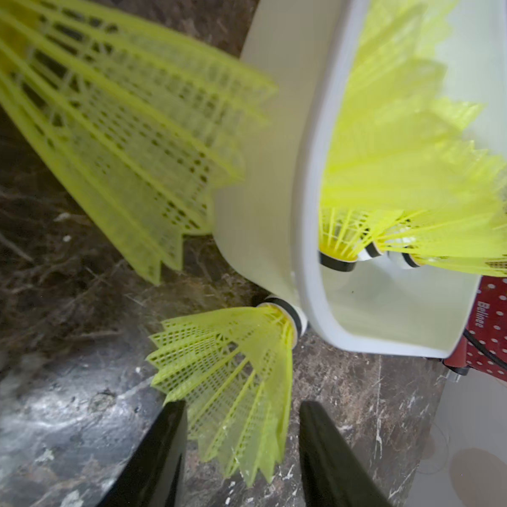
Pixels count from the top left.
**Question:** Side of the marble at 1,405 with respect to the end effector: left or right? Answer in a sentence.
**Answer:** The side of the gripper that the marble at 1,405 is on is the left.

